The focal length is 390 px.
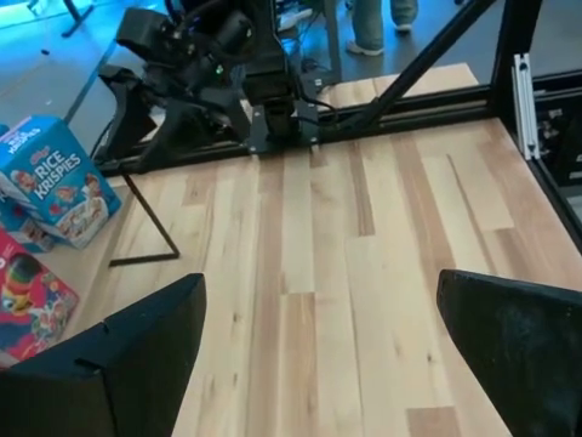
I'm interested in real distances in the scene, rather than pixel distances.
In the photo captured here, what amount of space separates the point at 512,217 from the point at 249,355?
38.3 cm

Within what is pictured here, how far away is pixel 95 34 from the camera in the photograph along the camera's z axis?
3.59 meters

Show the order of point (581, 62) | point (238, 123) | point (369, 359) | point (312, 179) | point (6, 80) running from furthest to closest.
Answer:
point (6, 80), point (581, 62), point (312, 179), point (369, 359), point (238, 123)

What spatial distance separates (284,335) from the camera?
1.556ft

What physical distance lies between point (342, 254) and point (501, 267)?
19.5cm

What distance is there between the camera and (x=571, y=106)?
2.088 ft

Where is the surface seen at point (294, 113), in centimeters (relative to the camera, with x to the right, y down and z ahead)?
(0.5, -18.7, 70.2)

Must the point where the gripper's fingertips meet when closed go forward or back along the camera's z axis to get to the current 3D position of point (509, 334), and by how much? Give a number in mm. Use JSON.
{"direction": "back", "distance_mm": 32}

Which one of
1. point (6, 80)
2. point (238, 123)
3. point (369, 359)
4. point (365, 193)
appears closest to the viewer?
point (238, 123)

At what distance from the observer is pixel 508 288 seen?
8.2 centimetres

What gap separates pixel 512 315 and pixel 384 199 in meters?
0.52

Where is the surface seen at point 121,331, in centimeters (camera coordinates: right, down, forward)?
(-3.1, 2.1, 7.1)

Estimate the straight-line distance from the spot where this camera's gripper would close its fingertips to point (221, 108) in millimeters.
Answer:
279

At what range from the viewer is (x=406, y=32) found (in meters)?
2.55

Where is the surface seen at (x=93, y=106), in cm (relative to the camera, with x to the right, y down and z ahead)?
(-132.1, -75.1, 259.9)

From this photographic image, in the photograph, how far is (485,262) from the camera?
19.05 inches

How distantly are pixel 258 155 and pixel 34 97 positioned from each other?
292.1cm

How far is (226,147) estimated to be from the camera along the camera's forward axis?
734mm

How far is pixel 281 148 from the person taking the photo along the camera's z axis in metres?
0.70

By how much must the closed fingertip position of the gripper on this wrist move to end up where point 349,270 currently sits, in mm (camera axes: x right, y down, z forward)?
(69, 48, 409)

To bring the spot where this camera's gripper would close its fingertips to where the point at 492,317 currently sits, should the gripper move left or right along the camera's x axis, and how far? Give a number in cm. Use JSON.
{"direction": "right", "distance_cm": 3.4}

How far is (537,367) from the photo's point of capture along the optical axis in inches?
2.78

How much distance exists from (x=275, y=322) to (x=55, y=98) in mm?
3011

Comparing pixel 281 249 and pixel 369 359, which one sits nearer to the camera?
pixel 369 359

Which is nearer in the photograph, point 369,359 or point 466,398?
point 466,398

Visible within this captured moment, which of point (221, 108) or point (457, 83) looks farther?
point (457, 83)

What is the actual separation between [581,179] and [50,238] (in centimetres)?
87.5
